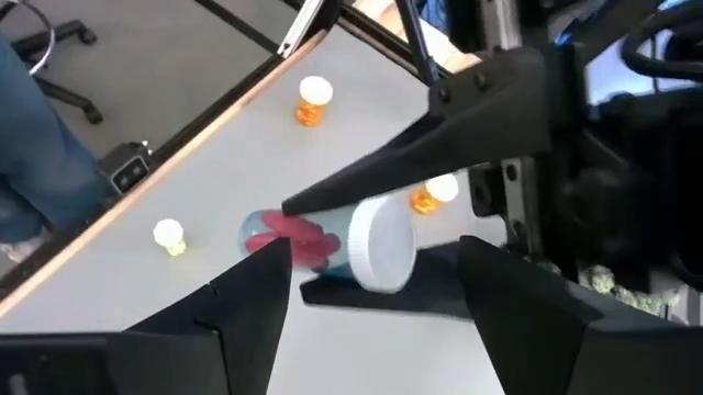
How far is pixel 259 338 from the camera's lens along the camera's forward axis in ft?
0.257

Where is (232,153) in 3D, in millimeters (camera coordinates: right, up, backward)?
(-159, 59, -497)

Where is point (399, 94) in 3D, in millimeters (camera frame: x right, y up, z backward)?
(91, 176, -627)

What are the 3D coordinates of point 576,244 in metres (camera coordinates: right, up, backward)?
(0.072, -0.015, -0.113)

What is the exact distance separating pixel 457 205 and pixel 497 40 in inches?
18.06

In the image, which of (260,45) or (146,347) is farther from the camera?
(260,45)

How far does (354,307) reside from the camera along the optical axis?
110 mm

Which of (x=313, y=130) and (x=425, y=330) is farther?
(x=313, y=130)

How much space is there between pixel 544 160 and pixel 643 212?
0.030 meters

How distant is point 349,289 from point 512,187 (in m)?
0.070

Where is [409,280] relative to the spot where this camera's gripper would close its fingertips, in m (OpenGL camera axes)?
(0.009, -0.008, -0.002)

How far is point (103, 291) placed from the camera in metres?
0.386

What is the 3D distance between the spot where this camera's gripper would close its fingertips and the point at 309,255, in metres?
0.022

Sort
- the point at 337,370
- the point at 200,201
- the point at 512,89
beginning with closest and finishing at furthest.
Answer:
the point at 512,89 < the point at 337,370 < the point at 200,201

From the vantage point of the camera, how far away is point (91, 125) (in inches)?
50.43

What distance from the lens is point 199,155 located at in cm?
48.2

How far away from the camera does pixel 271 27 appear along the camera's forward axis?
1.725 m

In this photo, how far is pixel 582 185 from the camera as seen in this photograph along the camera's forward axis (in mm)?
104

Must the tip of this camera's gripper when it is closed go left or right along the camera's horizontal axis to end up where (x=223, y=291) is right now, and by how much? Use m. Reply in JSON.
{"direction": "left", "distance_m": 0.036}

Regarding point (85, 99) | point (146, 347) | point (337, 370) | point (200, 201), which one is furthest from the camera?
point (85, 99)

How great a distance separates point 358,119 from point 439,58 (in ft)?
0.780

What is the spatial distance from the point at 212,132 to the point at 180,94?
3.558 feet

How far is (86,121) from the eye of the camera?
1281mm

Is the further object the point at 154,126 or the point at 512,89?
the point at 154,126

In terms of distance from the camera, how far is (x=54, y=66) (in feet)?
4.398

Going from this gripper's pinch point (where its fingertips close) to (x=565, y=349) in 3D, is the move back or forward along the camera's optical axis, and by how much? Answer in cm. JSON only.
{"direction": "back", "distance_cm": 4.6}

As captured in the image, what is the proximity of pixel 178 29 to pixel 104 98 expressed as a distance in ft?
1.537
